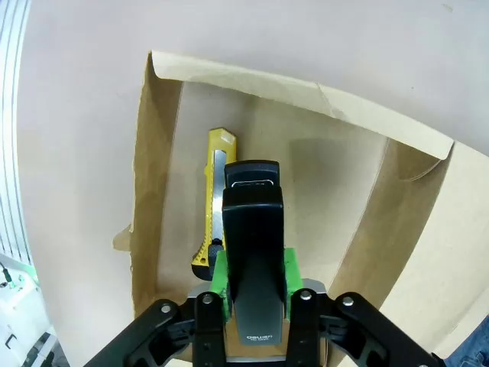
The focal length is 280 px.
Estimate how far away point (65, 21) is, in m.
0.18
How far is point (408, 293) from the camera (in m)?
0.17
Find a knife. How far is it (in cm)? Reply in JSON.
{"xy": [214, 199], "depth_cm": 23.6}
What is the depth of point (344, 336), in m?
0.09
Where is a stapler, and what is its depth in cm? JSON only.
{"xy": [253, 251], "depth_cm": 12.0}
